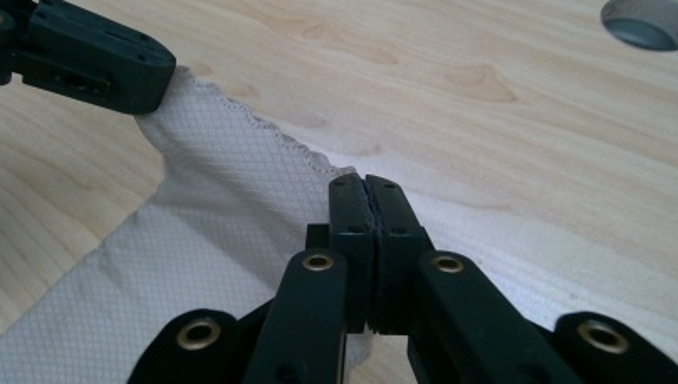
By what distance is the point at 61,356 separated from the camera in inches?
5.80

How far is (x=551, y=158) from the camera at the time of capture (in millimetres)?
176

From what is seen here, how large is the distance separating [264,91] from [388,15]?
0.093 meters

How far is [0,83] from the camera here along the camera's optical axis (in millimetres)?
102

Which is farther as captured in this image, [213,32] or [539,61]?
[213,32]

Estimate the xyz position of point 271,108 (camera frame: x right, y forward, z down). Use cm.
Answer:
(-3.8, 20.4, -4.7)

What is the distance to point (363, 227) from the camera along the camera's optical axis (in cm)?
7.9

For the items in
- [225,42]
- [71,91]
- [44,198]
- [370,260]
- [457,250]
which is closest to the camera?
[370,260]

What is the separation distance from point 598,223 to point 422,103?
99mm

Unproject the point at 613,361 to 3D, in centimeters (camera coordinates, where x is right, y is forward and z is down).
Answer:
(4.0, 5.3, 2.5)

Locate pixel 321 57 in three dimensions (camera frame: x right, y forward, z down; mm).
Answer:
(-11, 218, -80)

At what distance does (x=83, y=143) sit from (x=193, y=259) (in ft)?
0.355

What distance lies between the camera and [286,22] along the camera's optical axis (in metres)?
0.235

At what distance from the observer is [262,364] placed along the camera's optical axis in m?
0.049

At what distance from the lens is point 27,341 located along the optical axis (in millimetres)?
149

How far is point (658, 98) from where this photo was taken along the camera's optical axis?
18.7 centimetres

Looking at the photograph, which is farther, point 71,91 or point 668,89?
point 668,89

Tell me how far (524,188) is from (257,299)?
0.129 metres

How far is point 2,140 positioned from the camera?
210 millimetres

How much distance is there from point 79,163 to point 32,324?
0.087 meters

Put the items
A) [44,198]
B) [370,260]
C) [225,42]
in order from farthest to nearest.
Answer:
[225,42] > [44,198] > [370,260]

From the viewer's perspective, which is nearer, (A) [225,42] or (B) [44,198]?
(B) [44,198]

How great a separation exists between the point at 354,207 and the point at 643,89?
0.632ft
